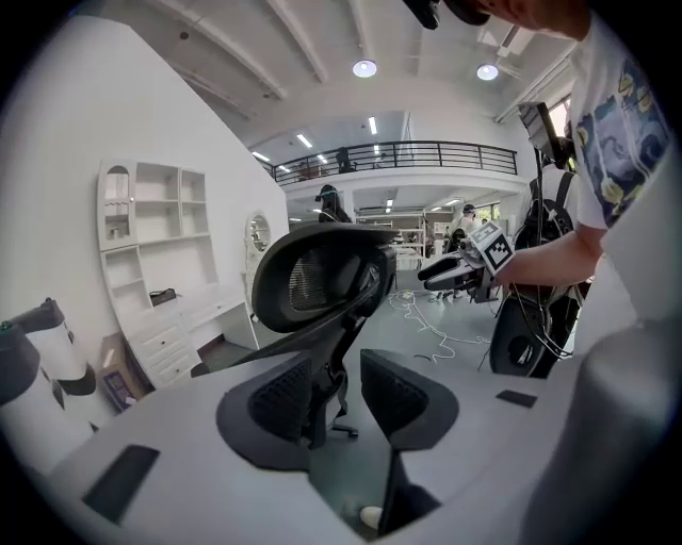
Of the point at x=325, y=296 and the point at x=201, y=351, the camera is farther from the point at x=201, y=351.
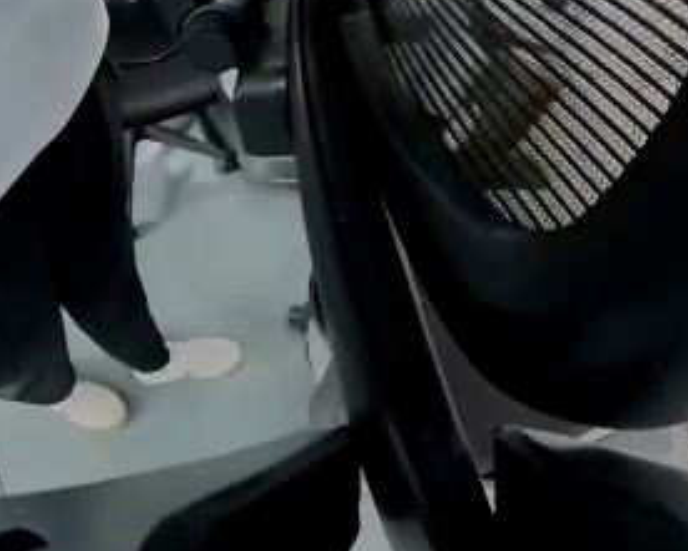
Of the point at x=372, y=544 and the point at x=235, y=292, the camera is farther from the point at x=235, y=292.
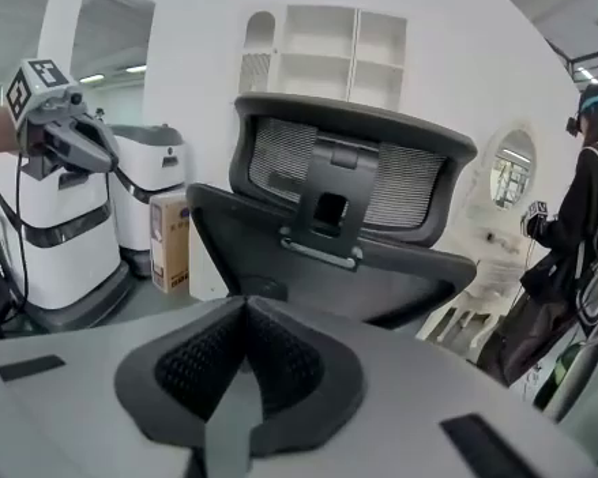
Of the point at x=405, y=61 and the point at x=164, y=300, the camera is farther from the point at x=164, y=300.
